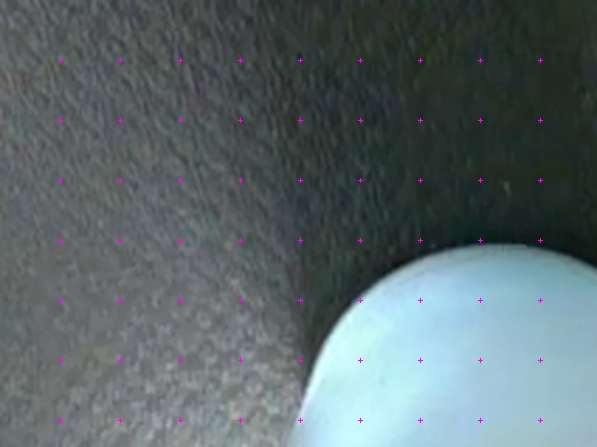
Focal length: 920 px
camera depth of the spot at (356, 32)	14.0 centimeters
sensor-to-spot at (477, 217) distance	14.8 centimeters
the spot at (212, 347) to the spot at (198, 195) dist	2.6 centimeters
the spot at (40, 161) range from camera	14.5 centimeters
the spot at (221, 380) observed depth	15.6 centimeters
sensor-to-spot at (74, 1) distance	13.9 centimeters
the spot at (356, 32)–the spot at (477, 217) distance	3.5 centimeters
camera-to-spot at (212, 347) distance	15.4 centimeters
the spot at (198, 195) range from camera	14.7 centimeters
